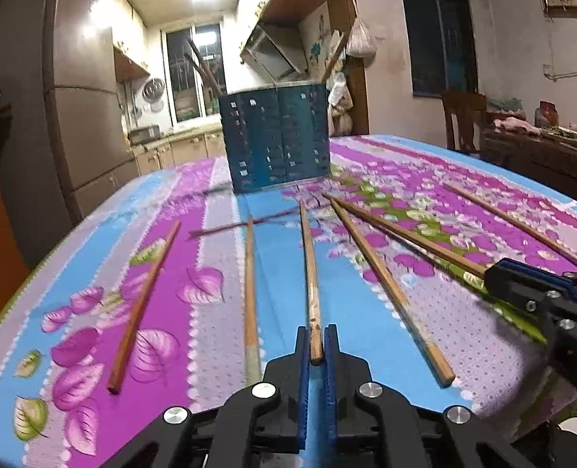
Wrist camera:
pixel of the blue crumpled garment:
not visible
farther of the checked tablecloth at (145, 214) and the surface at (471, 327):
can't see any checked tablecloth
farther item, the flowered tablecloth at (353, 296) vs the surface at (149, 190):
surface at (149, 190)
pixel of the blue perforated utensil holder:
(276, 139)
range the surface at (550, 198) to the chair at (463, 121) (mm):
1812
